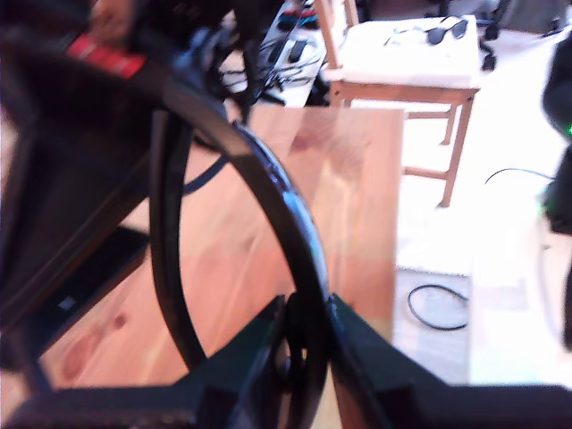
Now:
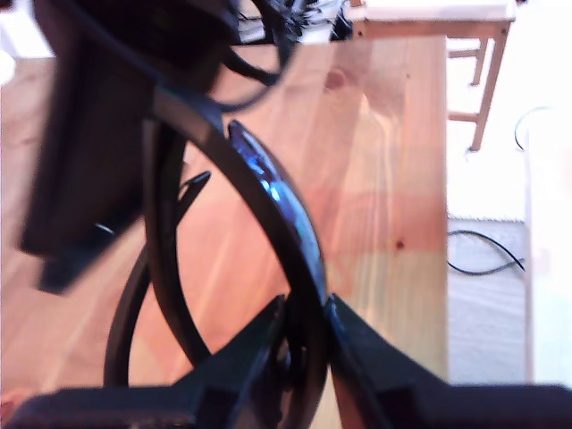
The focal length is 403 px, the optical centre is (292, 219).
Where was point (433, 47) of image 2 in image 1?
[393, 119]
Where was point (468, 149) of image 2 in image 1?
[438, 205]
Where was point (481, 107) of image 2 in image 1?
[450, 166]
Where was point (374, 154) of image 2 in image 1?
[332, 216]
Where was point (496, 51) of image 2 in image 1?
[463, 116]
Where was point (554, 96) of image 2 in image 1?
[518, 158]
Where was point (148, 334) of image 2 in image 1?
hidden
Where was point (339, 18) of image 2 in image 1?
[317, 78]
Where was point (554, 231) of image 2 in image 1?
[493, 302]
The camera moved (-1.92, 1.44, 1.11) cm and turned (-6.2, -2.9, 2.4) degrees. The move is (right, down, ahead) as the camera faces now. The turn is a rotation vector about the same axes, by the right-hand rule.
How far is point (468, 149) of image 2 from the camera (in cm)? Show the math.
Match in image 1: (438, 205)
Lens distortion: small
Without the rotation = (438, 205) rotated by (6.2, 2.9, -2.4) degrees = (462, 154)
Disparity in x = 462 - 468 = -6 px, too small to triangulate
Estimated depth ≈ 161.1 cm
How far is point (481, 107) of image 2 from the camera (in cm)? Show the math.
Match in image 1: (450, 166)
Lens distortion: small
Without the rotation = (450, 166) rotated by (6.2, 2.9, -2.4) degrees = (474, 112)
Disparity in x = 474 - 481 = -7 px, too small to triangulate
Estimated depth ≈ 147.7 cm
